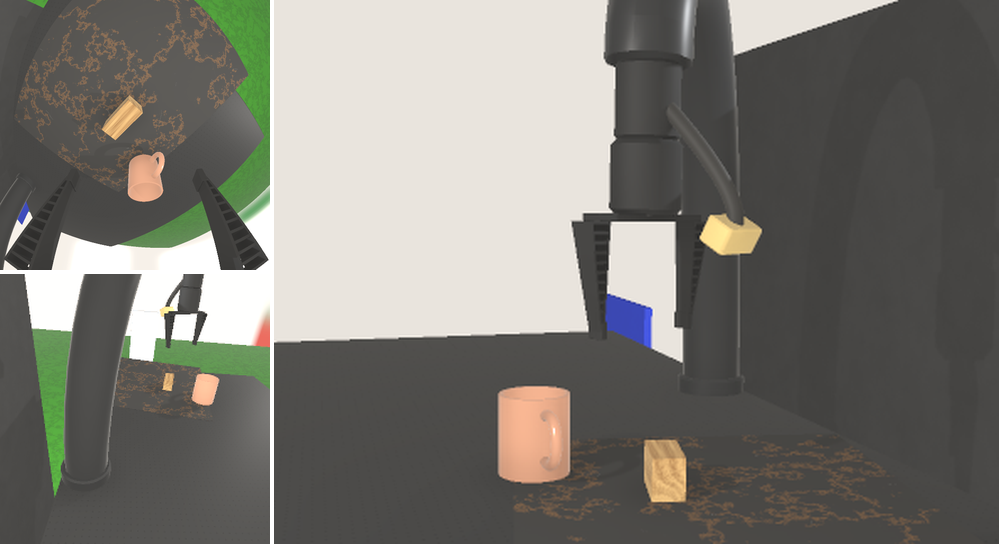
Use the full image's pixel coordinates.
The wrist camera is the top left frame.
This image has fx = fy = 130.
- How far is the block seen at (122,117) from where the picture was taken in metres? Just the number.
= 0.192
- i need the depth for the mug seen at (145,174)
[metres] Just the number.
= 0.220
- How far away does the surface at (82,234) sit from the point where this was shot in metres? Just the number.
= 0.610
- Of the surface at (65,62) and the surface at (77,127), which sits deeper in the scene?
= surface at (77,127)
- Could you estimate how far the surface at (169,150) is from the camera in metres? Just the number.
= 0.268
- The surface at (19,123) vs the surface at (116,37): is the first one nearer the camera?
= No.
- Need depth of the surface at (62,164) from the camera. [metres] Just the number.
= 0.293
- What's the length of the vector from the block seen at (122,117) to the mug seen at (145,174) in metres? Just the number.
= 0.108
